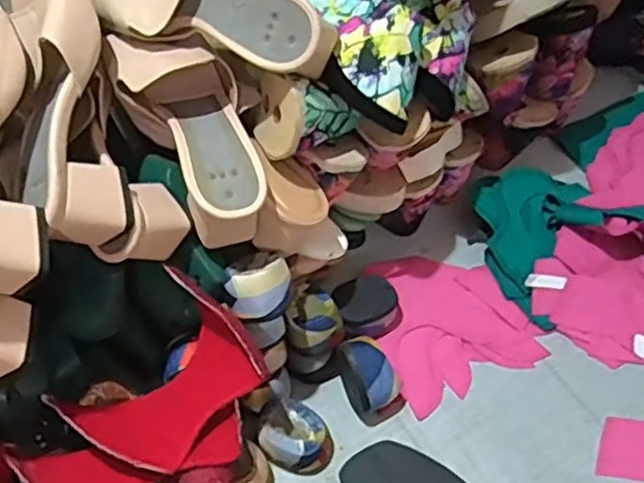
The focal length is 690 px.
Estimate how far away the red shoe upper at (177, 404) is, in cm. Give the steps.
Endpoints: (226, 309), (105, 453)
Real size: about 14.0 cm
Apparent size = sqrt((226 - 105)^2 + (453 - 309)^2) = 188 px
Distance = focal length * real size / apparent size = 690 * 14.0 / 188 = 51.4 cm
